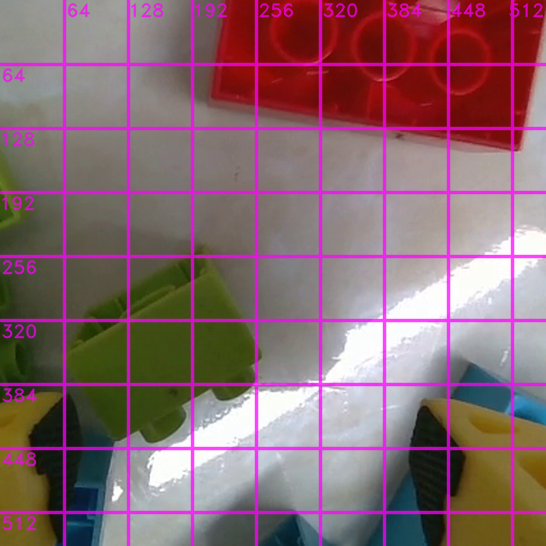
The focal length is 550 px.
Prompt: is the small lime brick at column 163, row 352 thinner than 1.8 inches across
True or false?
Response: True.

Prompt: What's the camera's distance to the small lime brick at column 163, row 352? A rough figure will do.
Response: 4 inches.

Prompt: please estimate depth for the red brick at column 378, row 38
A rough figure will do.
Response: Its depth is about 4 inches.

